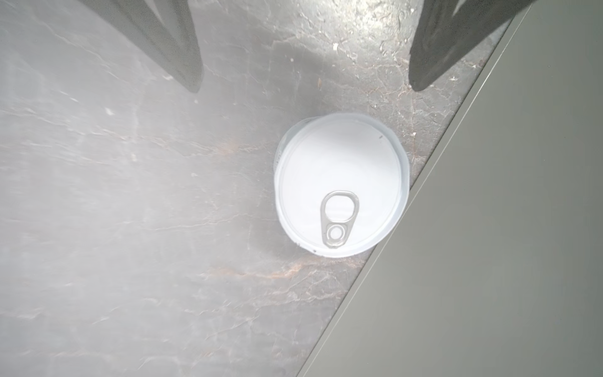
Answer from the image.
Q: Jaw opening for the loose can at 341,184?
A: 3.0 in
